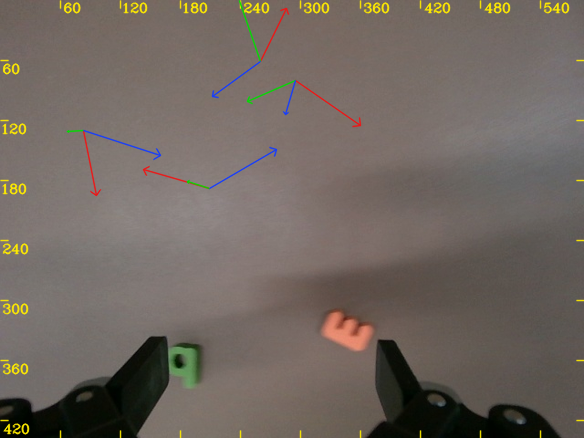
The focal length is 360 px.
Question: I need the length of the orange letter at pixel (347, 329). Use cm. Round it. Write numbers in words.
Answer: four centimetres

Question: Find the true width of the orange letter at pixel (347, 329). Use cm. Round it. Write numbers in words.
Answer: two centimetres

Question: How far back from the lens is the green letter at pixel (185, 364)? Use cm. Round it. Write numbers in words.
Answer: twenty-eight centimetres

